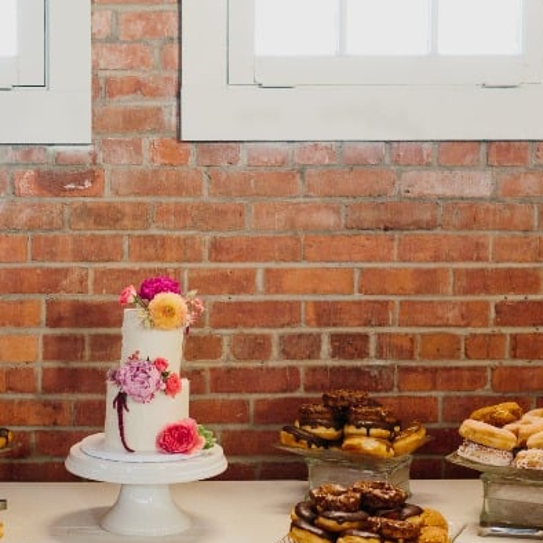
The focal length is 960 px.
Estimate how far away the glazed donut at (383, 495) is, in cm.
193.1
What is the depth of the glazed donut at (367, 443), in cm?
217.2
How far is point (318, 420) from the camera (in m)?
2.246
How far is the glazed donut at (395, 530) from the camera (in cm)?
182.7
